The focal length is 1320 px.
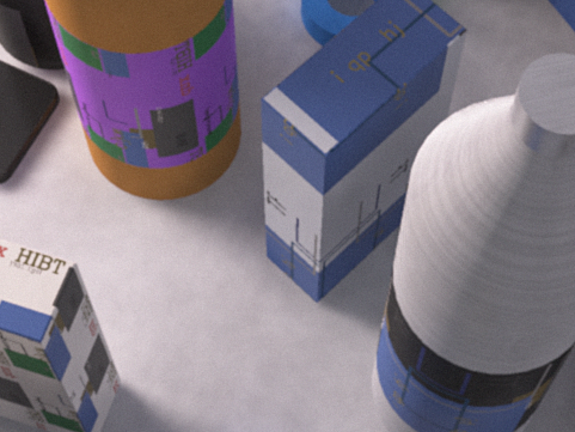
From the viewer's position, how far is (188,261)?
734mm

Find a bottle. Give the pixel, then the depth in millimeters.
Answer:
[501,261], 464 millimeters

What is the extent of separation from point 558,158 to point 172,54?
9.46 inches

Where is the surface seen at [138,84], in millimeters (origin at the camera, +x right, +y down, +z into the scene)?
(-71, -62, 633)

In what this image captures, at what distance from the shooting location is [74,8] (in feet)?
1.926

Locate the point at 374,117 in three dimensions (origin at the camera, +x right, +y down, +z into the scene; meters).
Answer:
(0.038, -0.043, 0.578)

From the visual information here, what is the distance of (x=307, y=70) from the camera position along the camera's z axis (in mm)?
581

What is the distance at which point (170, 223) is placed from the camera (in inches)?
29.28

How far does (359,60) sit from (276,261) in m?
0.174

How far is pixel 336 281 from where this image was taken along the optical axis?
72.2 cm

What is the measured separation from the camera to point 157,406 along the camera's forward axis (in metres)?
0.699

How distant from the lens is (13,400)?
0.654m

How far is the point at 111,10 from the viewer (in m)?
0.577
